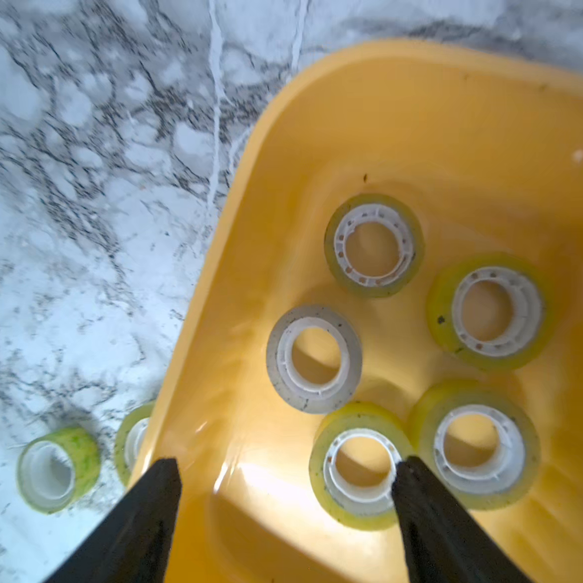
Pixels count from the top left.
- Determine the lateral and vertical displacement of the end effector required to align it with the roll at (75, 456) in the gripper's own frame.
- Left by 11.9 cm; down by 7.1 cm
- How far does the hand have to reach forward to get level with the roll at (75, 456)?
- Approximately 6.5 cm
